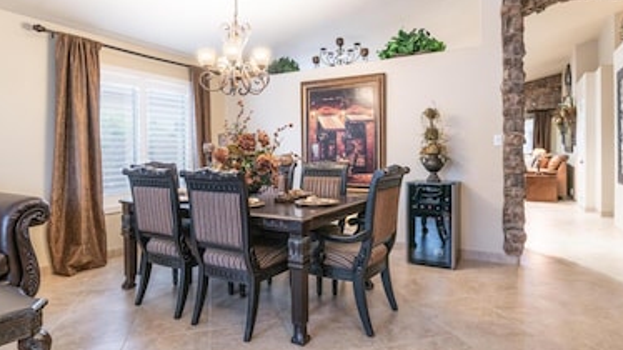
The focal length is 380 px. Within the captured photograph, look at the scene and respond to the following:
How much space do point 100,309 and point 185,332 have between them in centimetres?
85

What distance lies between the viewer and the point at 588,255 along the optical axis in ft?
13.4

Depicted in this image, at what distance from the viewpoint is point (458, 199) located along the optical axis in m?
4.02

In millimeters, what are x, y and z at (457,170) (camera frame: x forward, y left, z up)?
(4148, -1604, 61)

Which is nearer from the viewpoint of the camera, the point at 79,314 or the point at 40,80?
the point at 79,314

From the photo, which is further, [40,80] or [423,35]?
[423,35]

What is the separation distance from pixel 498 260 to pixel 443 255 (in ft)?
2.02

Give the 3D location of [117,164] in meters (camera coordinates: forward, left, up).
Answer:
(4.47, 2.24, 0.14)

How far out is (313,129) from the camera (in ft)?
16.8

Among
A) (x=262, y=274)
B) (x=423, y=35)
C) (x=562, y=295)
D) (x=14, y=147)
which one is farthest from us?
(x=423, y=35)

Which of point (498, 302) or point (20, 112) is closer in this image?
point (498, 302)

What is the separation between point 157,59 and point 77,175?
1785mm

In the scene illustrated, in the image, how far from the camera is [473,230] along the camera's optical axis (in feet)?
13.4

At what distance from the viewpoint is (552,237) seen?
4925mm

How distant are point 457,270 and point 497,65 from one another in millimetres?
2110

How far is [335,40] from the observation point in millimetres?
5401

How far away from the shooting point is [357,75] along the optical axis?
15.5 feet

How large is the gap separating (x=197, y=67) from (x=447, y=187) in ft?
11.9

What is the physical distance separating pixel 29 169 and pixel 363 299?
11.1 feet

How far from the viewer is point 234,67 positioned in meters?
3.21

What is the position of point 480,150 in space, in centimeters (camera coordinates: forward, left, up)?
(400, -180, 27)

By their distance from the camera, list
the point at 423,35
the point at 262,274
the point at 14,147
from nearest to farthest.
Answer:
the point at 262,274 < the point at 14,147 < the point at 423,35

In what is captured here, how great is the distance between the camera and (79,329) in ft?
8.66
